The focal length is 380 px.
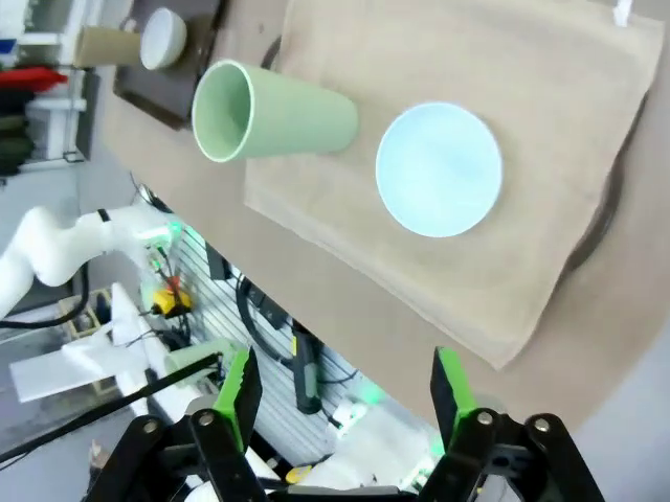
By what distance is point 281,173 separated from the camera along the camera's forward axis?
45.6cm

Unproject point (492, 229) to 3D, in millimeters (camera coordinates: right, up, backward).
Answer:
(141, 27, -331)

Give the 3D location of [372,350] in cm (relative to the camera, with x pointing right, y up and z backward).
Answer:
(4.0, -11.3, -45.7)

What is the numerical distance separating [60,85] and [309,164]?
426.3 centimetres

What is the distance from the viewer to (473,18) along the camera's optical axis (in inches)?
11.38

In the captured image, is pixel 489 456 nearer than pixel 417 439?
Yes

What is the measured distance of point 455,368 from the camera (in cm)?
12.6

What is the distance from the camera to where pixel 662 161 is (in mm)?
231

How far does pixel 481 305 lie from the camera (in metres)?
0.342

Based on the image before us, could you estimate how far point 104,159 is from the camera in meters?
2.967

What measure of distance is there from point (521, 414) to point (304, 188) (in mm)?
356

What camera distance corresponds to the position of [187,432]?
0.093 m

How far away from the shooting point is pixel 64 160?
334.6cm

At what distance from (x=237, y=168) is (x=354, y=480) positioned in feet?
1.584

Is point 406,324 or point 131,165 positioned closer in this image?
point 406,324

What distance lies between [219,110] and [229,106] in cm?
1.1

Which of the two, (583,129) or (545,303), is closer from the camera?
(583,129)

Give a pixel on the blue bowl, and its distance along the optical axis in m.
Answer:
(437, 169), 0.315 m
